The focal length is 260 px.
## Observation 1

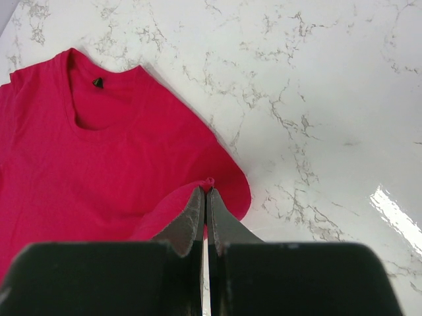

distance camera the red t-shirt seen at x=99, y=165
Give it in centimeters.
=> 34.4 centimeters
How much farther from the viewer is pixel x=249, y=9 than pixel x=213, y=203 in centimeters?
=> 13.8 centimeters
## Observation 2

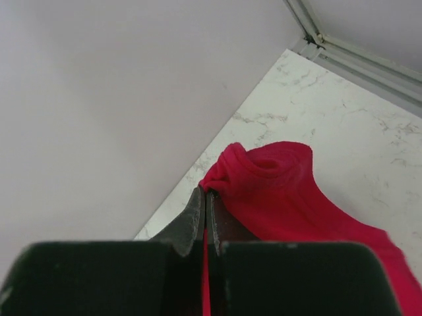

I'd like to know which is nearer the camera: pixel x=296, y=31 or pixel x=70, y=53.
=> pixel x=70, y=53
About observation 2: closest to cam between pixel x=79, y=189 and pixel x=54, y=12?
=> pixel x=54, y=12
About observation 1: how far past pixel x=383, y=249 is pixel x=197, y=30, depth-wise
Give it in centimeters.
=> 9.2 centimeters
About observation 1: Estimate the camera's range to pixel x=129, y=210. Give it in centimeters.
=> 32.0 centimeters
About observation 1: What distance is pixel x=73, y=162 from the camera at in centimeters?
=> 37.6 centimeters
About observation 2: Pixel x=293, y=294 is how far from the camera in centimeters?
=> 3.0 centimeters
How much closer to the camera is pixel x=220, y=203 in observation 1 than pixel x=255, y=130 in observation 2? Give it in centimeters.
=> 47.7 centimeters
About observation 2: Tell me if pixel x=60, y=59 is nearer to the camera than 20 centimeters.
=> no
